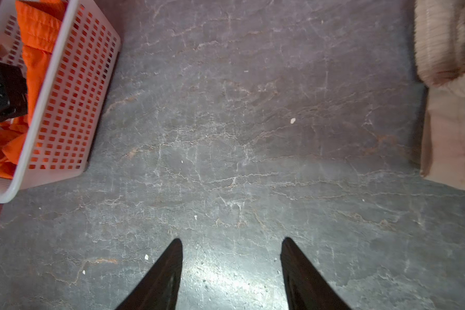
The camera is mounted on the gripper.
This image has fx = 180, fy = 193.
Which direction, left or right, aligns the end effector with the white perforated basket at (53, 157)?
left
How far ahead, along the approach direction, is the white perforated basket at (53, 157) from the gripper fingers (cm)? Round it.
19 centimetres
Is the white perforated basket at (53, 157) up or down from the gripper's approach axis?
down
